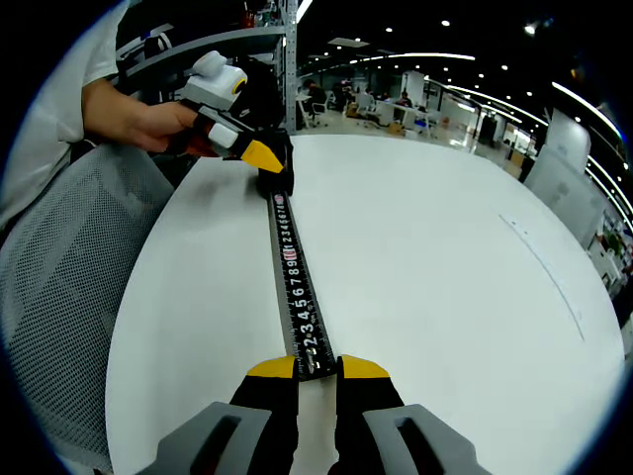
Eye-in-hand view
Tell me how far into the scene the blade at (295,287) sits, measured from the camera. A rough figure will do.
=> approximately 160 mm
depth of the spot at (226,304)
A rough figure will do.
=> approximately 158 mm
What is the distance between the camera and the spot at (210,241)? A rough figure will do.
=> approximately 216 mm
the spot at (268,310) further than 300 mm from cam
=> no
Which is the more distant of the spot at (421,369) and the spot at (304,263)?
=> the spot at (304,263)
